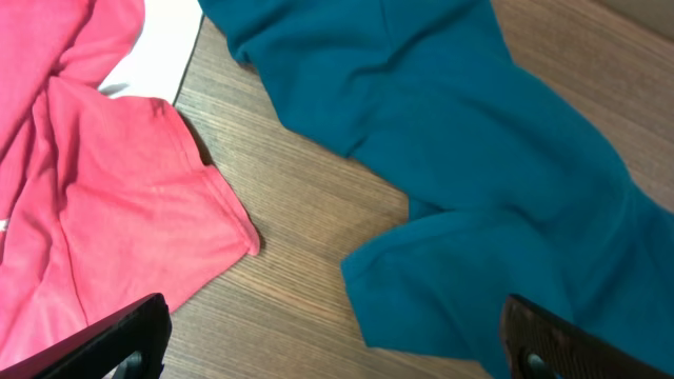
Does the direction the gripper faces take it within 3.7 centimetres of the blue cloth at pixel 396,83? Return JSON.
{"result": false}
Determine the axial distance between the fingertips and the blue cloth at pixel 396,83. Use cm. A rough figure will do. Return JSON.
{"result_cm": 24}
